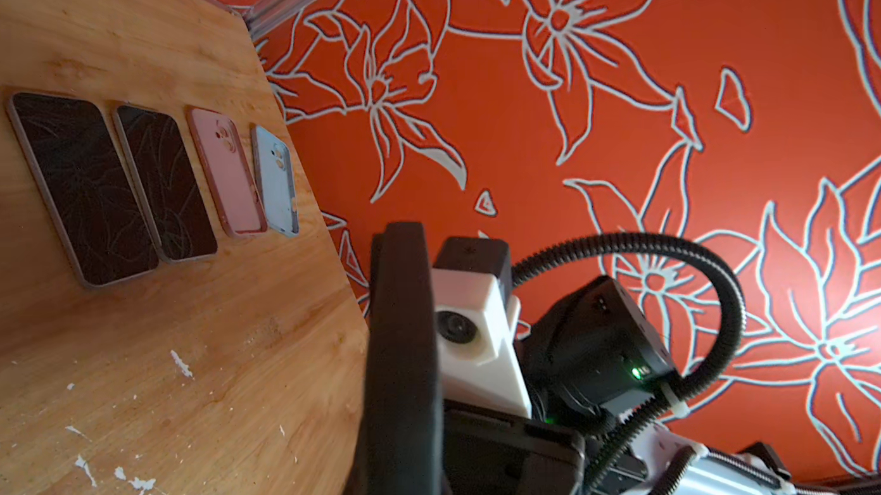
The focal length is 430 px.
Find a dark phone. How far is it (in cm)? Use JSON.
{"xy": [154, 147], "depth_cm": 41.9}
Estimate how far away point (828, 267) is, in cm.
60.7
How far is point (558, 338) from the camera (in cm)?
25.5
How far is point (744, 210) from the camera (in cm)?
62.3
